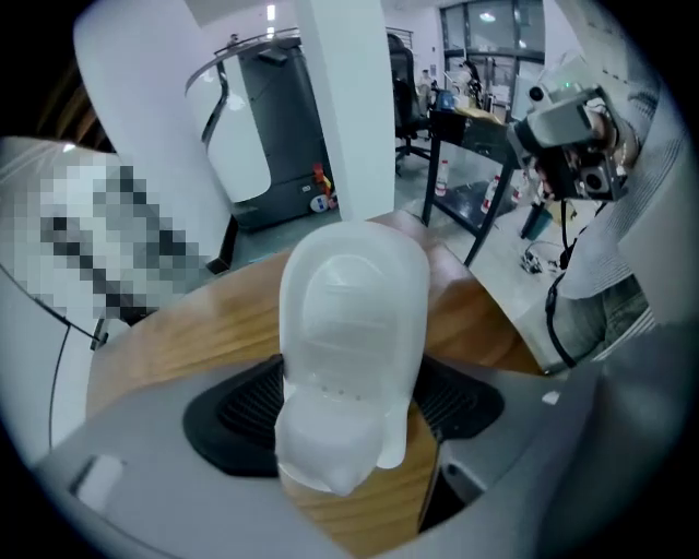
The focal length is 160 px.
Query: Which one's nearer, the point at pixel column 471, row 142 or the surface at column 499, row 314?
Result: surface at column 499, row 314
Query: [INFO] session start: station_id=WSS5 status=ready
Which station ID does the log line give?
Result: WSS5
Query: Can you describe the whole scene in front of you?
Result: My two black-padded fingers are around a white, translucent plastic item above a wooden surface. Behind it is a bright indoor space with white walls and pillars, an office chair and a dark table with bottles on its lower shelf. On the right, someone is holding another gripper-like device, and part of the left side is pixelated.
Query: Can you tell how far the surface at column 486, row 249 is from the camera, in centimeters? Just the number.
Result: 105.2
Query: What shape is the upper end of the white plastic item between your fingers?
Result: Rounded, like an arch
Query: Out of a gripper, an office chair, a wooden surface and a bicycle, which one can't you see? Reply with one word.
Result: Bicycle
